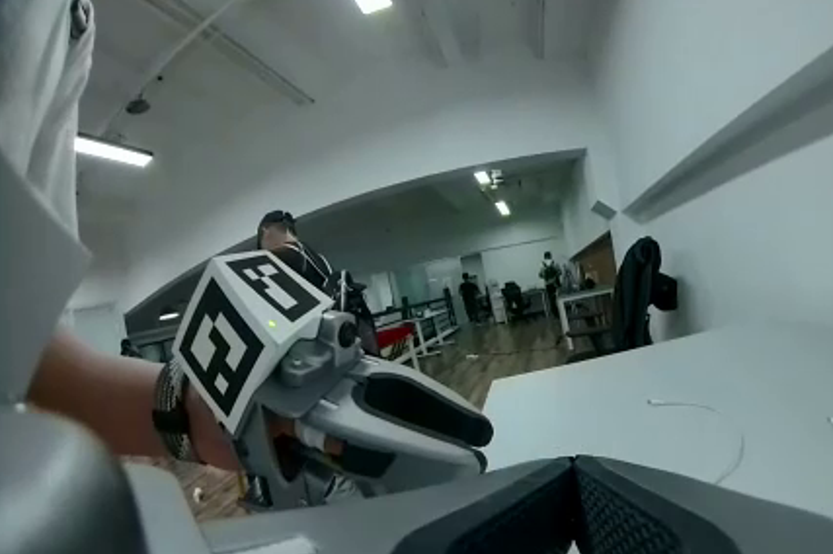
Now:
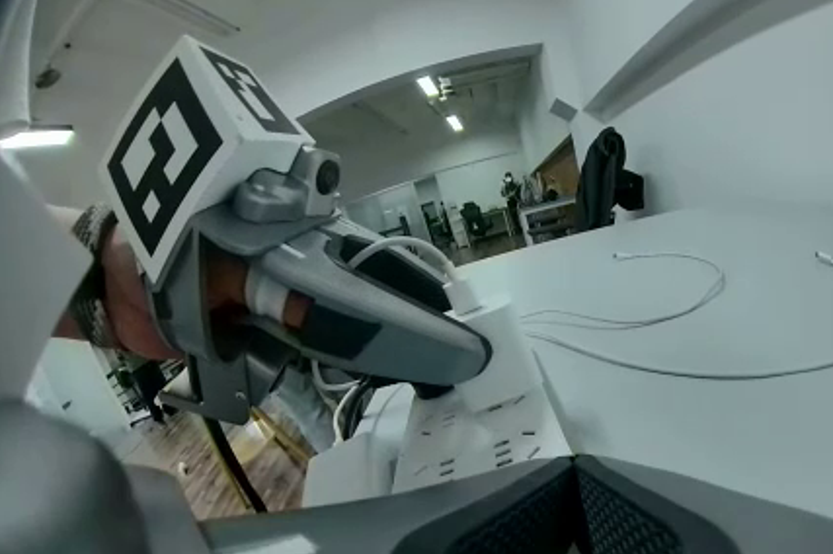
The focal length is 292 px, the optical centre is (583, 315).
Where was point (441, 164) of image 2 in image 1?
[487, 244]
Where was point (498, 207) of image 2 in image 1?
[537, 288]
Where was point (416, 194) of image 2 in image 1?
[461, 267]
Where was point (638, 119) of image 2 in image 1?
[674, 226]
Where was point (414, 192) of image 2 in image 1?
[460, 265]
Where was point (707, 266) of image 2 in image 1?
[728, 428]
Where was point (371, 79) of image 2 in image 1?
[429, 170]
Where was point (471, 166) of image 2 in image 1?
[514, 247]
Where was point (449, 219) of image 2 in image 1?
[490, 295]
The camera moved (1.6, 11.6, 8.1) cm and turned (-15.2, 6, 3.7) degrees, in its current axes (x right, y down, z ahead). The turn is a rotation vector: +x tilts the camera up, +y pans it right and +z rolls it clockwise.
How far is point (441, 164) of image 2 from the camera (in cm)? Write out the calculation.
In image 1: (487, 244)
Lens distortion: too large to triangulate
Estimated depth ≈ 424.1 cm
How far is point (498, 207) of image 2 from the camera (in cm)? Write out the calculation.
In image 1: (537, 288)
Lens distortion: small
Corrected for the turn = (537, 288) rotated by (15.2, -6, -3.7) degrees = (496, 209)
Disparity in x = 496 − 498 = -2 px, too small to triangulate
Estimated depth ≈ 468.4 cm
